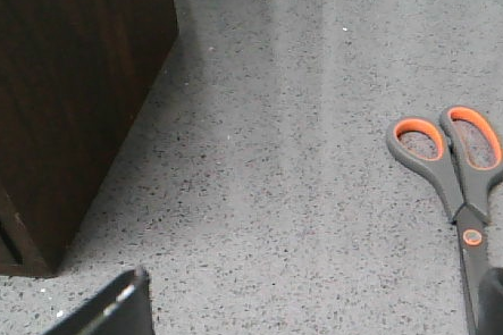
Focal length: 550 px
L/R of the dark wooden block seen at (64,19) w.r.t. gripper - left
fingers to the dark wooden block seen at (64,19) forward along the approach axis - 20 cm
